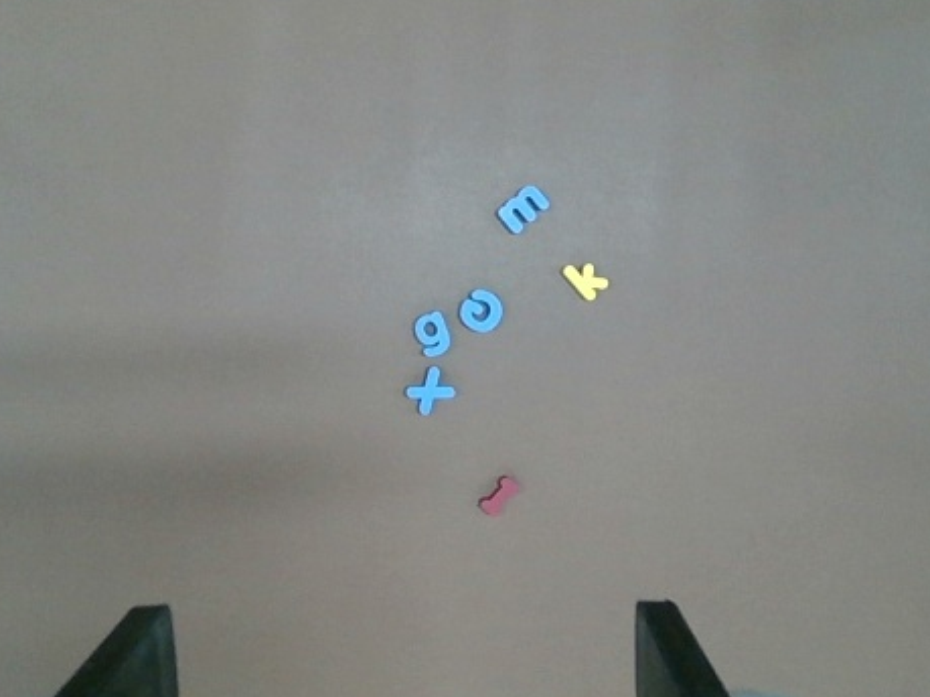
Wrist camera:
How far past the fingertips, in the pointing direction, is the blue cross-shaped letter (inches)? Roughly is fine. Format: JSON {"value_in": 17}
